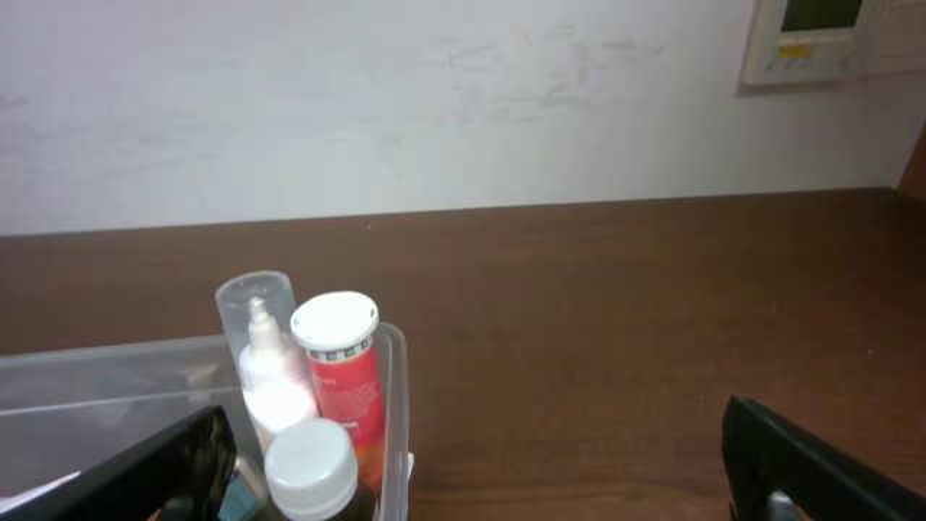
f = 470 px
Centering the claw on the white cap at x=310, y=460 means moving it 50 mm left and 57 mm down.
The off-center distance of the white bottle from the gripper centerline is 78 mm left.
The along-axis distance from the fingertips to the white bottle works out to 87 mm.
